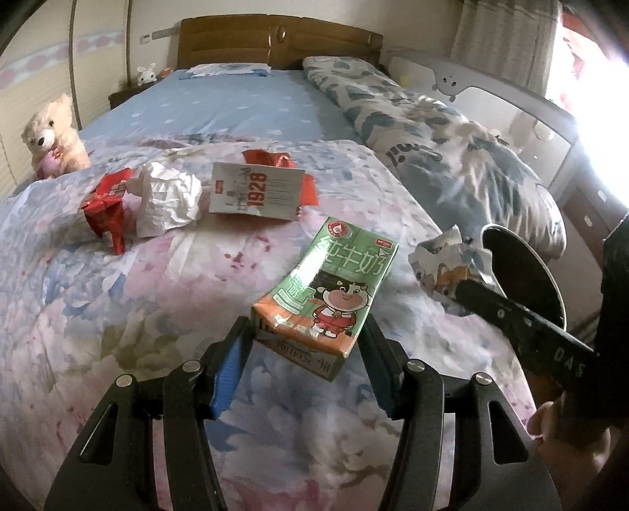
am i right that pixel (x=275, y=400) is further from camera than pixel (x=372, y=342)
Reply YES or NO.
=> YES
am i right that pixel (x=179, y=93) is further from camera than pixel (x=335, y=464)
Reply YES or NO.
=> YES
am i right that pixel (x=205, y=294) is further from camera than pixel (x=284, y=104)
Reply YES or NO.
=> NO
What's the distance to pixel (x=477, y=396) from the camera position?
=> 5.3 cm
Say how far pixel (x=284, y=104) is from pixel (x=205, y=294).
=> 89.5 cm
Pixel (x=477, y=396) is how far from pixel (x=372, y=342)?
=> 4.9 cm
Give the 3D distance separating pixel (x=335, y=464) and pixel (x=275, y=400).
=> 5.6 cm
